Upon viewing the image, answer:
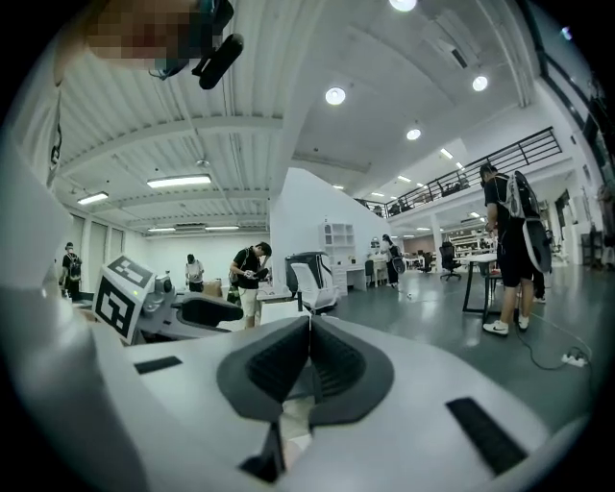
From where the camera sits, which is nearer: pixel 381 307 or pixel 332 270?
pixel 381 307

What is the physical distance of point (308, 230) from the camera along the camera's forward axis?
3728 millimetres

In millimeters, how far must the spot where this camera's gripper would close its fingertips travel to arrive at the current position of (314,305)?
1645

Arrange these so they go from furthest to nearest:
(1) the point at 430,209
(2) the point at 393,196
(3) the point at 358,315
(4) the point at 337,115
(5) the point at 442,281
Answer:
(2) the point at 393,196, (1) the point at 430,209, (4) the point at 337,115, (5) the point at 442,281, (3) the point at 358,315

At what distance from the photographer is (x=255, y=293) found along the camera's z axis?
2.075 metres

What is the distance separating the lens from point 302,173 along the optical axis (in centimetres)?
398.2

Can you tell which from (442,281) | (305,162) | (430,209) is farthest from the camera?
(305,162)

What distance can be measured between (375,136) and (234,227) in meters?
6.788

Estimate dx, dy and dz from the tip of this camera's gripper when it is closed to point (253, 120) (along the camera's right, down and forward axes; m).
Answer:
(-0.654, -1.508, 1.211)

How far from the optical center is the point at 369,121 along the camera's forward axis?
4.317 metres

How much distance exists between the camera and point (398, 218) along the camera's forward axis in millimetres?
6400

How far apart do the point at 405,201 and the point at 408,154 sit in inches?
90.34

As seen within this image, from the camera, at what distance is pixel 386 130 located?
4.611 metres

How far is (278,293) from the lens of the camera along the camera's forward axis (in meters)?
2.105

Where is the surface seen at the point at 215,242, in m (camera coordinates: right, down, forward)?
(-3.600, -0.108, 4.984)

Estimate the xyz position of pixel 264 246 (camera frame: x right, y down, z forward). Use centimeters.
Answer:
(-67.4, 1.5, 210.8)

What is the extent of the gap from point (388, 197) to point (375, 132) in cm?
591.8

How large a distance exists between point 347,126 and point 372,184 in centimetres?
426.5

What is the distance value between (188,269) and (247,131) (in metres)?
4.012

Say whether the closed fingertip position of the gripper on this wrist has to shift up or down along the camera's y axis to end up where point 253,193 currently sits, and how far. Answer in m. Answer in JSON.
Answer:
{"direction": "up", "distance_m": 1.256}

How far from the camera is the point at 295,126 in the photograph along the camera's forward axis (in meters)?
1.326

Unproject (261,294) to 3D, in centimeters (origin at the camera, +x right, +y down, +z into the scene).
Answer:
(-70.2, 71.7, 200.2)

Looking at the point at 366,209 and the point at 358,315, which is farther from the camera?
the point at 366,209

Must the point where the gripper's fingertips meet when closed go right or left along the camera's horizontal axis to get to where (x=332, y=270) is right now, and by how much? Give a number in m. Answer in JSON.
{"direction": "right", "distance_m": 0.573}

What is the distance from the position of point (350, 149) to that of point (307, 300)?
22.899ft

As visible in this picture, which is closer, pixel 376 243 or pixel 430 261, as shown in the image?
pixel 376 243

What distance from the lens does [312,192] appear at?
157.61 inches
